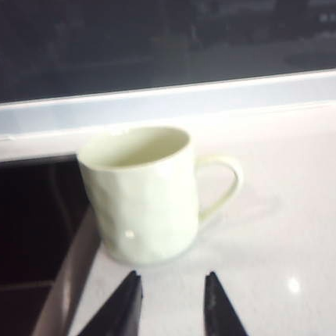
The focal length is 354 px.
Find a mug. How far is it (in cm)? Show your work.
Pixel: (145, 194)
Edges: (94, 210), (239, 168)
Size in the image = √((239 − 94)² + (210 − 168)²) = 151 px
Physical size ≈ 11.9 cm
Distance = focal length × physical size ÷ size in the image = 354 × 11.9 ÷ 151 = 27.9 cm
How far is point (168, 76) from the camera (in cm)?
60.4
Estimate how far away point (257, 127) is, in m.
0.54
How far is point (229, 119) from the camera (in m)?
0.58
